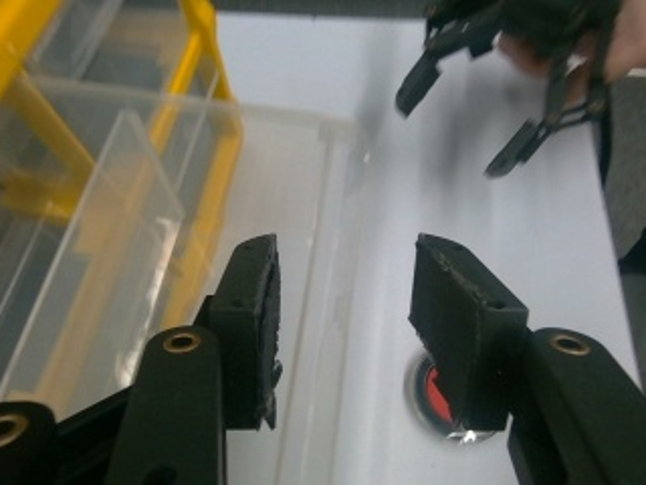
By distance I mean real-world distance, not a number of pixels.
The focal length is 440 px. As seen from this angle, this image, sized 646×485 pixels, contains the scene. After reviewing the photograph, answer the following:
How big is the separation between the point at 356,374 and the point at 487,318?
0.236m

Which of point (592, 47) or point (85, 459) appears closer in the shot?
point (85, 459)

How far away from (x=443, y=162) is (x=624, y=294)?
9.62 inches

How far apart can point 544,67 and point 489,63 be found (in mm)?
125

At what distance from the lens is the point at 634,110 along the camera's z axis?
1.234 m

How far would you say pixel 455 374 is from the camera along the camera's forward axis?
8.1 cm

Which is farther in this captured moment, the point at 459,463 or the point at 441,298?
the point at 459,463

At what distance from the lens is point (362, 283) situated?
1.058ft

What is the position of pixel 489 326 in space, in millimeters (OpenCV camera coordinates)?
(27, 14, 73)

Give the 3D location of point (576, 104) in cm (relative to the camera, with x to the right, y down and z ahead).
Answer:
(15.0, -8.2, 26.2)

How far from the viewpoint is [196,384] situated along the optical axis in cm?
6.1

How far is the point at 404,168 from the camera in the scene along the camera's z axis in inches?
14.37

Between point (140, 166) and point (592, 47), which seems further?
point (592, 47)

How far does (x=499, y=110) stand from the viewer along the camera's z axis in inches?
15.33

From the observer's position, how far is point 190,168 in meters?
0.173

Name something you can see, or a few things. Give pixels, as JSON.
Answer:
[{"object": "red disc", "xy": [435, 395]}]

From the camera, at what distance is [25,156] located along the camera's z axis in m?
0.176

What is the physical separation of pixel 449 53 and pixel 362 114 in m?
0.107
